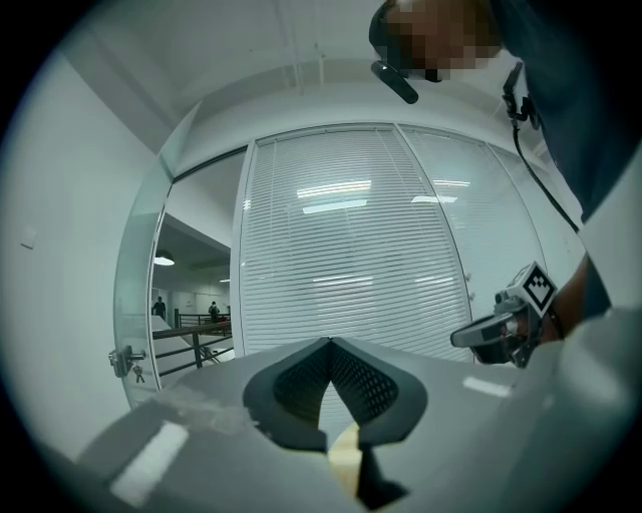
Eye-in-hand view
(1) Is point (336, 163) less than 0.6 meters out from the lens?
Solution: nope
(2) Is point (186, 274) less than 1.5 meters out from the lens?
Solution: nope
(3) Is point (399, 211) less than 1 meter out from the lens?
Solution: yep
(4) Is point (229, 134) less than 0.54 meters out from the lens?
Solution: nope
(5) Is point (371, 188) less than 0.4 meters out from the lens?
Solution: nope
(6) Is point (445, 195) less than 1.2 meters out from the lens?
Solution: yep
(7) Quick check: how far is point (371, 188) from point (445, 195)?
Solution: 0.47 meters
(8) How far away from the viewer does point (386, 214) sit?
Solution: 0.72 meters
